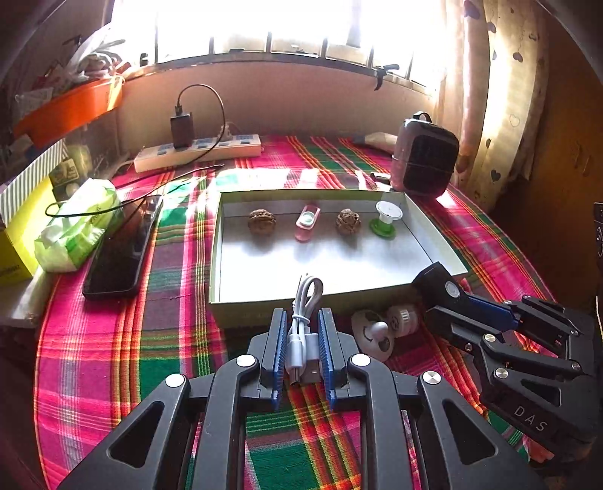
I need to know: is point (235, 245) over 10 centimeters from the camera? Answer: yes
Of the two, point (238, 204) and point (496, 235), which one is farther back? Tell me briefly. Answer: Looks like point (496, 235).
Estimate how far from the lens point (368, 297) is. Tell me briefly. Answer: Somewhere near 17.2 centimeters.
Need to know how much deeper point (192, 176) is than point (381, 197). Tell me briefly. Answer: 5.0 centimeters.
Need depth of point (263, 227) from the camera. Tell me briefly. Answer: The camera is 23.3 centimeters from point (263, 227).
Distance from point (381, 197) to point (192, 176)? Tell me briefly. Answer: Best guess: 29.1 centimeters.
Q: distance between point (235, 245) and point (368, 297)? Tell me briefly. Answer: Estimated: 13.8 centimeters.
